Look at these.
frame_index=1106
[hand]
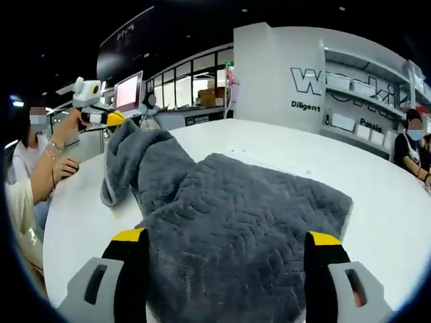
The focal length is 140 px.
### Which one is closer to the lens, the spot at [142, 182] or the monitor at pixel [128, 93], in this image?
the spot at [142, 182]

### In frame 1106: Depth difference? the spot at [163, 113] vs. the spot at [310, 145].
182.4 centimeters

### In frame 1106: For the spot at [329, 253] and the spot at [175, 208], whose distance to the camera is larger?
the spot at [175, 208]

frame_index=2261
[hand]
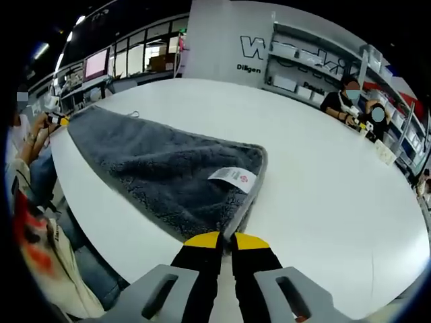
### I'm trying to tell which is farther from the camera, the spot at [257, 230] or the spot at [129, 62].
the spot at [129, 62]

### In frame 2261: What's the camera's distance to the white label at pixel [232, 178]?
15.7 centimeters

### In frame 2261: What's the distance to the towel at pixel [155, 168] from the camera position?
17.3 centimeters

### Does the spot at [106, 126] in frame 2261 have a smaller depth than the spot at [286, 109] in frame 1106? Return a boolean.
true

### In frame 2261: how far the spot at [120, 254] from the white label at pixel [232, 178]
15.0 centimeters

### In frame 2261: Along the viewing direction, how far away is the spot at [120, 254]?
9.4 centimeters

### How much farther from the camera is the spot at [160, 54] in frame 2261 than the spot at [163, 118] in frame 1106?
43.8 centimeters

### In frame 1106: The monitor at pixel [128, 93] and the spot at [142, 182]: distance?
77.3 centimeters

